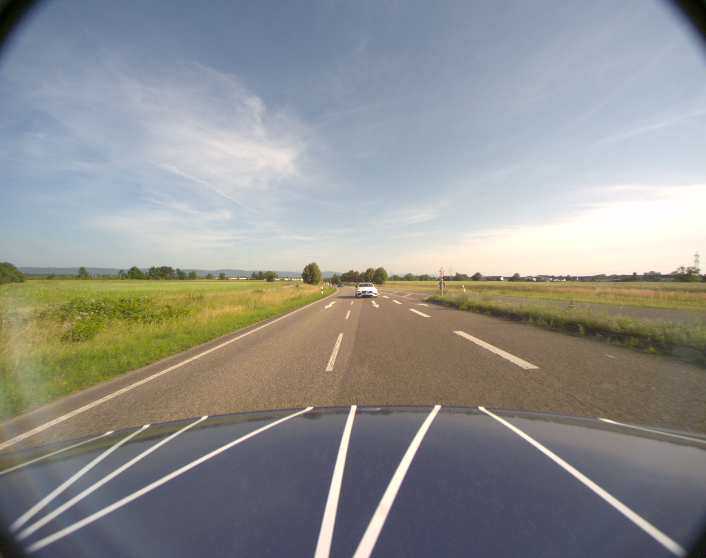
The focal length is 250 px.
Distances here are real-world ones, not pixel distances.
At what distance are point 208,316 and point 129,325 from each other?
275 cm

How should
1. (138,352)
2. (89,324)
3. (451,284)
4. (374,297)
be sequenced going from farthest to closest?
(451,284) > (374,297) > (89,324) > (138,352)

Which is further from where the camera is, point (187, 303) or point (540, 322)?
point (187, 303)

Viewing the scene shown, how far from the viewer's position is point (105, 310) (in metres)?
9.65

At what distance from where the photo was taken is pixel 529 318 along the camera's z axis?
8482mm

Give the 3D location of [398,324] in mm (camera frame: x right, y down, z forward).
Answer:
(1654, 1595, 9304)

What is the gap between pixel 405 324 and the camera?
9.28 meters

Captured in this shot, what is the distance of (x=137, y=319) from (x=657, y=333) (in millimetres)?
16518

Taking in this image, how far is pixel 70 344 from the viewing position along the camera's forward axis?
24.2 feet

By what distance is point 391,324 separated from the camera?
9403mm

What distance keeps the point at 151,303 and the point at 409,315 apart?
1295 centimetres

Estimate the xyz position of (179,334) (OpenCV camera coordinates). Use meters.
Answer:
(-5.68, 1.72, 8.07)

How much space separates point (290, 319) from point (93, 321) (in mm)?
7104

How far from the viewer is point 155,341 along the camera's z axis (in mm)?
7716

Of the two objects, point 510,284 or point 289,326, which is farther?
point 510,284

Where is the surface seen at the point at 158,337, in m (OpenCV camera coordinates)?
(-6.27, 1.79, 7.93)

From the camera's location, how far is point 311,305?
17.3 metres

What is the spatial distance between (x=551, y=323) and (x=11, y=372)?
12.9 m

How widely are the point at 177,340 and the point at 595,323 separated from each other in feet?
38.7

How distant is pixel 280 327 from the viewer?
31.1 ft

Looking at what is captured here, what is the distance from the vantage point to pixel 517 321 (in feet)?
28.6

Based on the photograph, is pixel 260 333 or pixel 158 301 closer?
pixel 260 333

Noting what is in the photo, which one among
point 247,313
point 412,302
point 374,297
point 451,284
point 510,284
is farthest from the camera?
point 451,284
